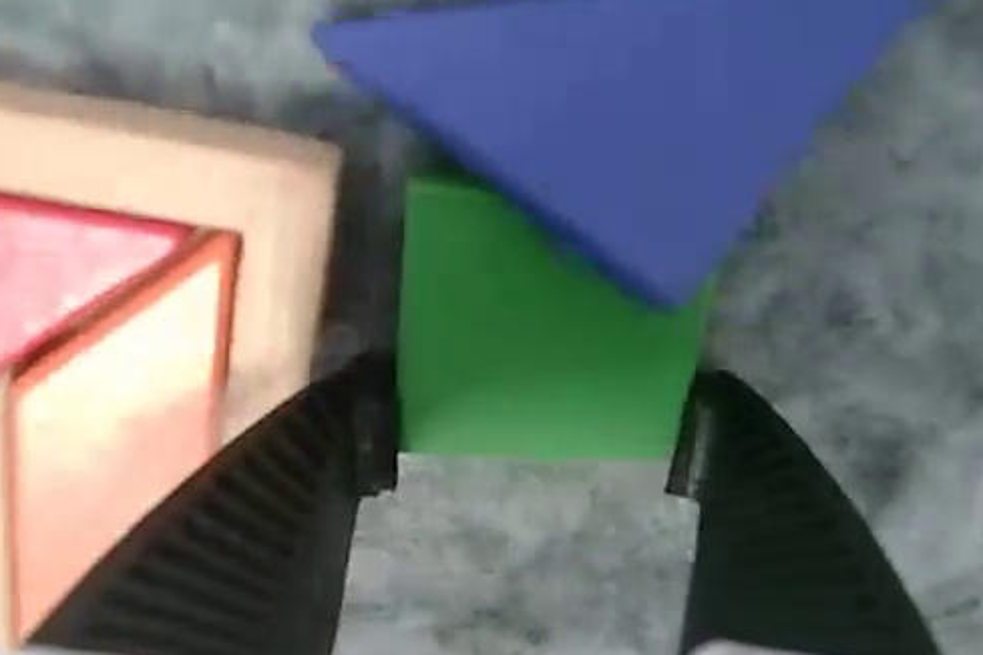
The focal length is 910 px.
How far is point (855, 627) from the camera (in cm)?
8.0
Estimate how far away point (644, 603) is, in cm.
13.4
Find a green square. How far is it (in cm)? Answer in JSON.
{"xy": [533, 342], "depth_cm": 10.7}
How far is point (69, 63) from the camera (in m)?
0.107
